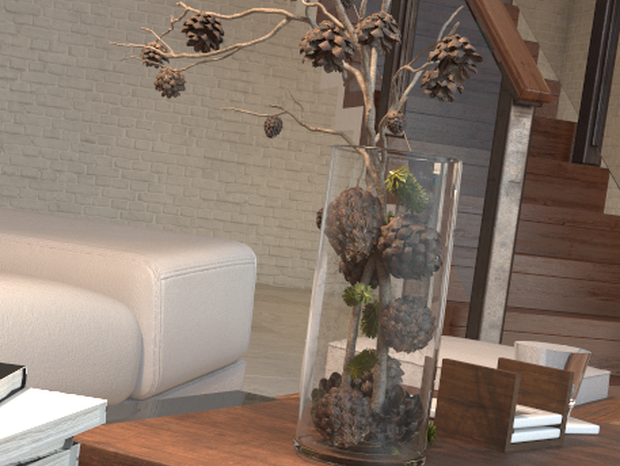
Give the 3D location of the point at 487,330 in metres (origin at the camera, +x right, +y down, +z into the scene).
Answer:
(0.57, 0.31, 3.76)

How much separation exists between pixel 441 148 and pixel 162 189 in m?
4.91

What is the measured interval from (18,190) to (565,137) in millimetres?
4673

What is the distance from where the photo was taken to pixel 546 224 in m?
4.59

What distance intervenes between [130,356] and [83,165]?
669 cm

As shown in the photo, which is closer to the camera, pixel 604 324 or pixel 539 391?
pixel 539 391

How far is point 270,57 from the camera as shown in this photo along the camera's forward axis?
9.13 m

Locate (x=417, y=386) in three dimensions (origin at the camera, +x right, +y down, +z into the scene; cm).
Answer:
(9, 13, 102)

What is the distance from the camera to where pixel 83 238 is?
2.46 m

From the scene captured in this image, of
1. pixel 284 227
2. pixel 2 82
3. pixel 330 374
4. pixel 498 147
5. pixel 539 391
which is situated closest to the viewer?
pixel 330 374

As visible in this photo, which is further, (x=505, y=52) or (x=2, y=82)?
(x=2, y=82)

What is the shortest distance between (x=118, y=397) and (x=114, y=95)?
6768 mm

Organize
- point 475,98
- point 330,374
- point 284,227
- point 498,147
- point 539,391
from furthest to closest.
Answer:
point 284,227, point 475,98, point 498,147, point 539,391, point 330,374

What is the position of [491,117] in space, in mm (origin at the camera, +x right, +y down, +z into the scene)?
(590, -366, 3929)

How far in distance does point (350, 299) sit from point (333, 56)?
0.22m

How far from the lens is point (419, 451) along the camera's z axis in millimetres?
1038

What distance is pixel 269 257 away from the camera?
363 inches

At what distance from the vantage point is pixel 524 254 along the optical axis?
14.4 ft

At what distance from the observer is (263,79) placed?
9.13 metres

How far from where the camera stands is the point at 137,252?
2328mm

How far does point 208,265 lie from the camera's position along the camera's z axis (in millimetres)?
2400

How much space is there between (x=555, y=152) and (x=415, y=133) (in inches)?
36.3
